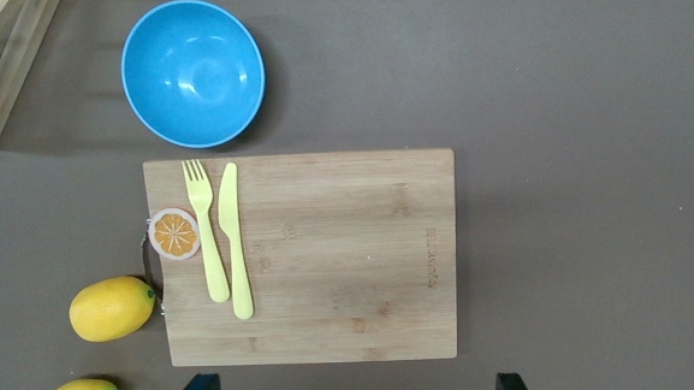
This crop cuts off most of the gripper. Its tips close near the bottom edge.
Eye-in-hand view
What is the orange at (175, 235)'s position relative to the fingertips, in the tool frame (inches)? Answer: Left by 8.7 inches; up by 0.1 inches; forward by 13.2 inches
